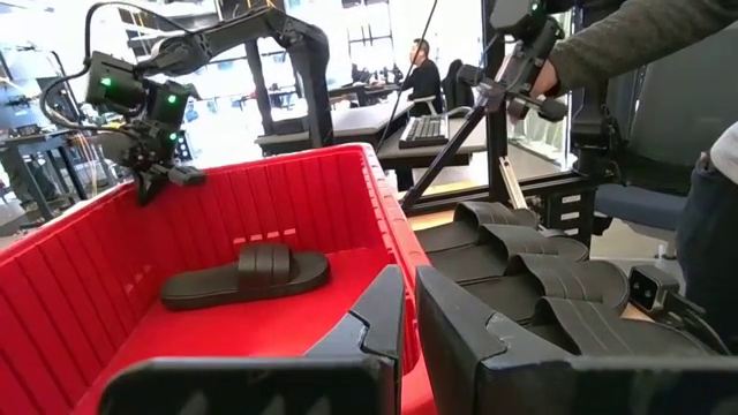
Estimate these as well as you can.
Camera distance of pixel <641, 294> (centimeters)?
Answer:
45.1 cm.
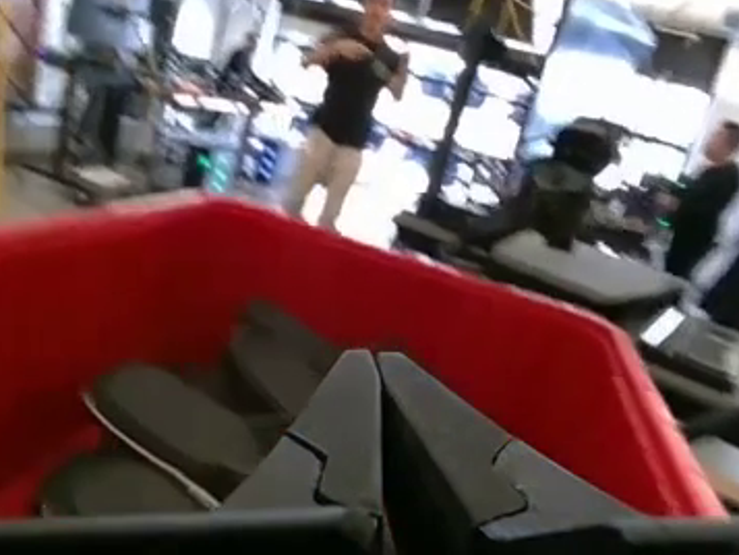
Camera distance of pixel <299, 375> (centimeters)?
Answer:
53.7 cm.
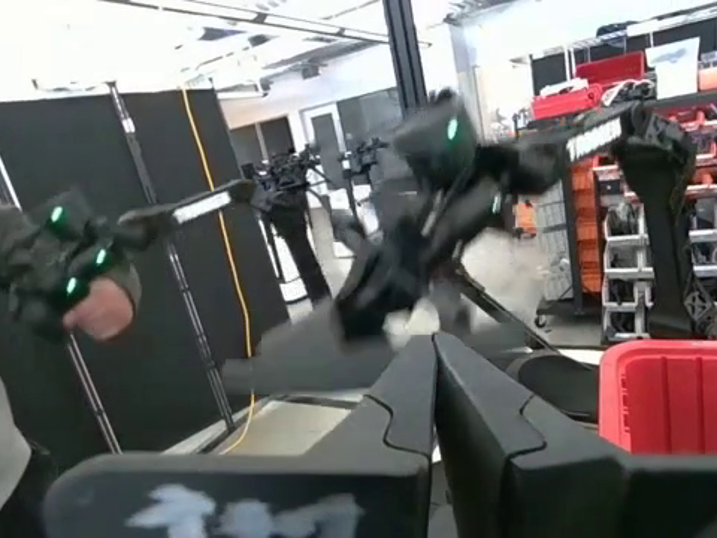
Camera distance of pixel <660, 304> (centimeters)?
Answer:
68.0 cm.
